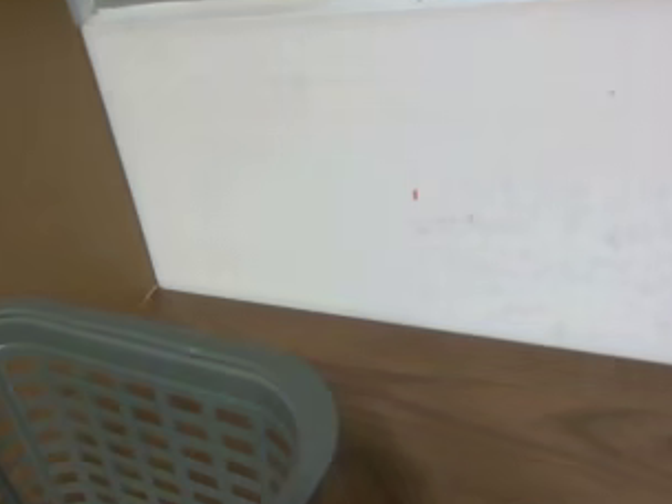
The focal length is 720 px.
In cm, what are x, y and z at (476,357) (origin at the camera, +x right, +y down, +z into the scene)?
(14.0, 11.0, 77.9)

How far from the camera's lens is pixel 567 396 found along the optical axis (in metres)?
0.73

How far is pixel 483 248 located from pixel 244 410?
0.40 meters

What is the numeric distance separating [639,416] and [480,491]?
16.8 cm

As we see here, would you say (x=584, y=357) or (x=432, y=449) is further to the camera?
(x=584, y=357)

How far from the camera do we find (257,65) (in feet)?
2.32

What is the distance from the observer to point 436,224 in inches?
29.33

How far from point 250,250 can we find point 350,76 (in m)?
0.25

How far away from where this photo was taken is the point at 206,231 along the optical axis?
2.779 ft

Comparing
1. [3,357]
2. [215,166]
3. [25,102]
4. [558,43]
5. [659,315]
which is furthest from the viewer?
[215,166]

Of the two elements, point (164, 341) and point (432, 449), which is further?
point (432, 449)

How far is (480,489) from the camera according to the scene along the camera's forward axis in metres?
0.64

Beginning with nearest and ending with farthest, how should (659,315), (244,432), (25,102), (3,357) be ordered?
(244,432), (3,357), (25,102), (659,315)

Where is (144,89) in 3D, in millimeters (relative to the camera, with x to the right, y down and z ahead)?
(-207, -176, 761)

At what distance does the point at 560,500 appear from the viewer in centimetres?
63.2

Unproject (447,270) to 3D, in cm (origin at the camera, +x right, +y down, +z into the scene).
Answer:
(10.9, 2.0, 77.2)

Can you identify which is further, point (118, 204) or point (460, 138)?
point (118, 204)

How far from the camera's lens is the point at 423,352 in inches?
31.16

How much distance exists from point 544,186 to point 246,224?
12.39 inches

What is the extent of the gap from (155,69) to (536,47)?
0.37m

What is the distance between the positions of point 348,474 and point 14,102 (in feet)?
1.56

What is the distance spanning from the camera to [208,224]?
2.753 ft

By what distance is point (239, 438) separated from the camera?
0.43 m
